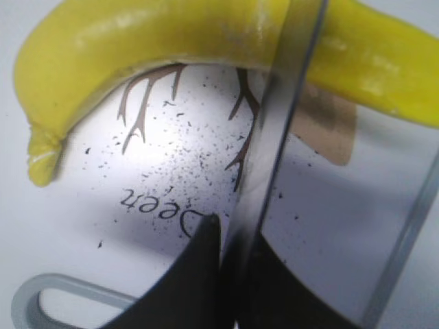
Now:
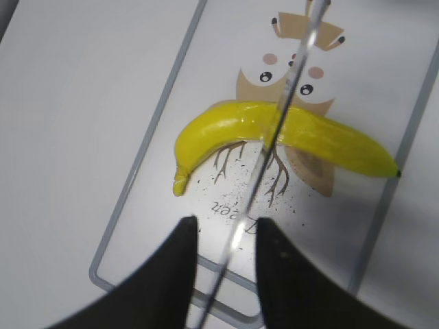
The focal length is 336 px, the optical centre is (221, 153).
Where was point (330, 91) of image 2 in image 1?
out of view
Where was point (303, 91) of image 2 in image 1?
out of view
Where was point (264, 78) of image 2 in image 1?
out of view
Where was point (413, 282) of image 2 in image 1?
out of view
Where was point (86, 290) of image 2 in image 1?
out of view
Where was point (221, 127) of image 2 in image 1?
[124, 27]
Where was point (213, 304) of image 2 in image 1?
out of view
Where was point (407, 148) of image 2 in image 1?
out of view
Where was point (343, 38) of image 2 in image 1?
out of view
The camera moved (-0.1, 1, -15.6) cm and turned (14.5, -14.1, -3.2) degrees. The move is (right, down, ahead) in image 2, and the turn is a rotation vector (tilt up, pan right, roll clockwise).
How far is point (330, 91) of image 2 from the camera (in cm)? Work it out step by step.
Match in image 1: out of view, so can't triangulate
Depth ~ 29.6 cm
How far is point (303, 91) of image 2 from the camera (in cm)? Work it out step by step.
Match in image 1: out of view, so can't triangulate
Depth ~ 30.0 cm
